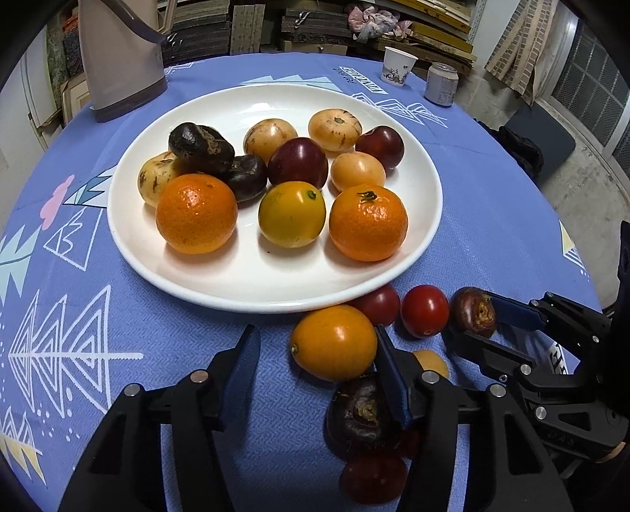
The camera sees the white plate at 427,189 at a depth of 164 millimeters.
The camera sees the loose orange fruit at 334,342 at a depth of 94 millimeters.
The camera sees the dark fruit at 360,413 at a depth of 91 millimeters.
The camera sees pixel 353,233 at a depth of 121 millimeters.
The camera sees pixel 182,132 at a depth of 101 millimeters.
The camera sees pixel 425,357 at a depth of 110 millimeters.
